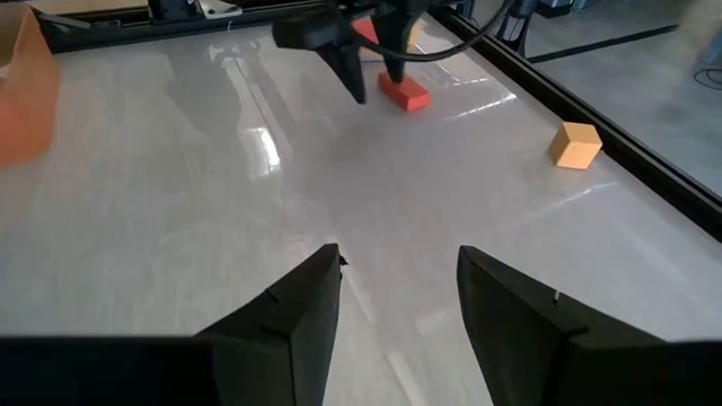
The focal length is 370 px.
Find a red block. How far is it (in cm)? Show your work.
Pixel: (407, 91)
Edges: (380, 73), (425, 107)
Apparent size = √((425 − 380)² + (107 − 73)²) = 56 px
Physical size ≈ 6.7 cm
Depth = focal length × physical size ÷ apparent size = 370 × 6.7 ÷ 56 = 44.3 cm
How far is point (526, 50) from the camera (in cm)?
246.7
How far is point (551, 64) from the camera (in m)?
2.345
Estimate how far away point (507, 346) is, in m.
0.076
